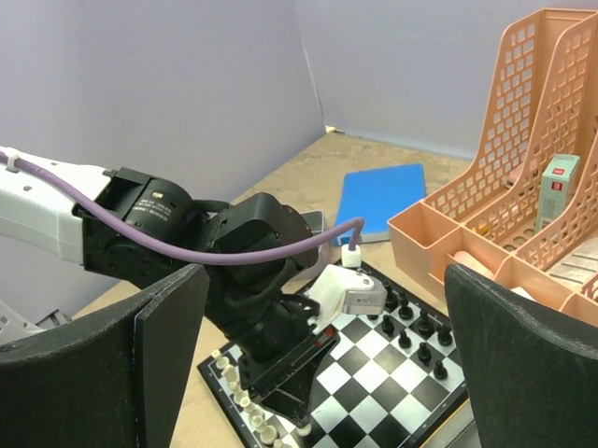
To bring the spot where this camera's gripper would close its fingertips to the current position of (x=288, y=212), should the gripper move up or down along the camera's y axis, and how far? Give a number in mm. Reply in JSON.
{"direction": "up", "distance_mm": 27}

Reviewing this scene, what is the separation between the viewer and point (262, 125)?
0.951 m

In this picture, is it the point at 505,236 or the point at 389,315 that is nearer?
the point at 389,315

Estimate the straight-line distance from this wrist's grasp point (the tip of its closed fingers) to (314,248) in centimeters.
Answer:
16.7

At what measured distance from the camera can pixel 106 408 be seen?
0.280ft

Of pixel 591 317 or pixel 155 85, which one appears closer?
pixel 591 317

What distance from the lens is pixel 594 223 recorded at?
532 millimetres

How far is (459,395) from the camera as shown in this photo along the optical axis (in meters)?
0.422

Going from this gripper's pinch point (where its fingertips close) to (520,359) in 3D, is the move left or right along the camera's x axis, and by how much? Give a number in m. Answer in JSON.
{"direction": "right", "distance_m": 0.040}

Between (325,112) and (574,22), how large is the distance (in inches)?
24.36

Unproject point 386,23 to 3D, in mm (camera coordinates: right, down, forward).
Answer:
(167, -381, 764)

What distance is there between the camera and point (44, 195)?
0.973 ft

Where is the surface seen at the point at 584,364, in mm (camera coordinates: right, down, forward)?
(48, 24, 64)

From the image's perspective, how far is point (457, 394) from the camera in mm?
424

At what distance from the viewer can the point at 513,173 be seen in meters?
0.647

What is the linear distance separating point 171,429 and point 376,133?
2.988ft

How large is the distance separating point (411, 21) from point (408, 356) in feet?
1.909

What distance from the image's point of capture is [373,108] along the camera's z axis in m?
0.918

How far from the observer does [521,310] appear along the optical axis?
0.304 ft

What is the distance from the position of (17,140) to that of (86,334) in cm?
71.6

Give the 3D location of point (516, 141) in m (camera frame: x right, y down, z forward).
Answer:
(0.351, -0.134, 0.630)

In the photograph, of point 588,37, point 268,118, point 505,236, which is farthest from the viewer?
point 268,118

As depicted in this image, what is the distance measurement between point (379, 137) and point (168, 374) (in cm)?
91.2

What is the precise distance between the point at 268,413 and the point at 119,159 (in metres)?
0.539

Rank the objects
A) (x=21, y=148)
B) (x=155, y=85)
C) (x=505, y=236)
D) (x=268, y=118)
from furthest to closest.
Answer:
(x=268, y=118) > (x=155, y=85) > (x=21, y=148) > (x=505, y=236)

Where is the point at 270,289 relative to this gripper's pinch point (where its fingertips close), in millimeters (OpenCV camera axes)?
(-31, 33, 167)

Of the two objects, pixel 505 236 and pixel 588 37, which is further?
pixel 505 236
